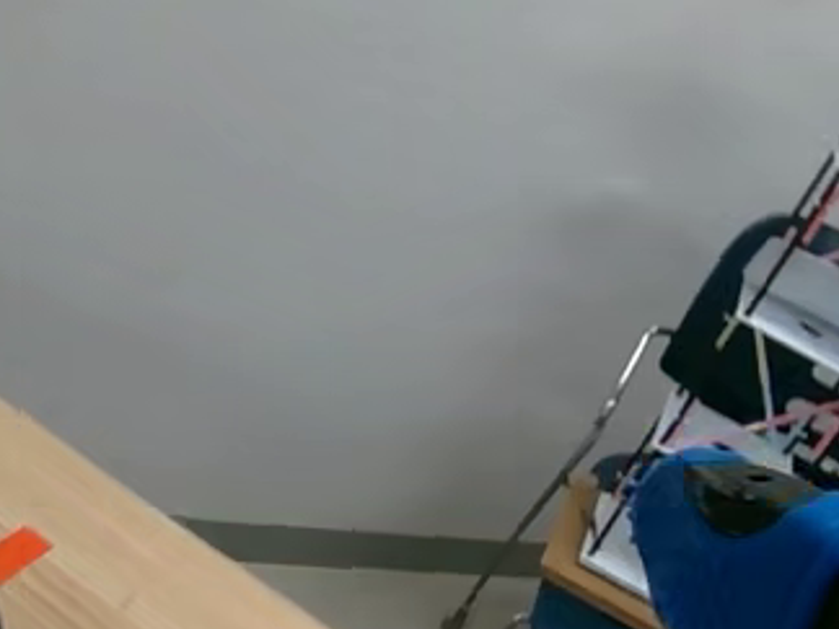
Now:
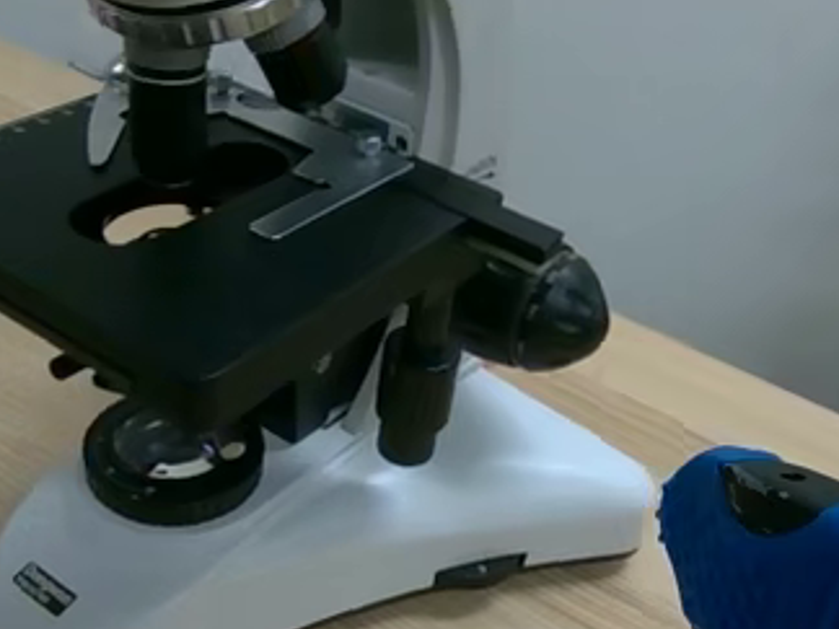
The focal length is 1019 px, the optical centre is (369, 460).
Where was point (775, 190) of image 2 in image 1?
[458, 311]
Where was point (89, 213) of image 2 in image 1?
out of view
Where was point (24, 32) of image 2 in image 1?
out of view
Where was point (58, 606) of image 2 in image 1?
out of view
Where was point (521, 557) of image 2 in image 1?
out of view
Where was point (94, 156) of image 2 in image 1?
out of view
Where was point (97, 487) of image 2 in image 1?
out of view
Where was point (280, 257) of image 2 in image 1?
out of view
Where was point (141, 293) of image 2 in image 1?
out of view
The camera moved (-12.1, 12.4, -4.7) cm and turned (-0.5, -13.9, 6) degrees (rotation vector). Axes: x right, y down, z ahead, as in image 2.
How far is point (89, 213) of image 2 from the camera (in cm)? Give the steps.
In image 1: out of view, so can't triangulate
Estimated depth ≈ 29.2 cm
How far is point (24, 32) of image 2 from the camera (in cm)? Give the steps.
In image 1: out of view, so can't triangulate
Estimated depth ≈ 103.8 cm
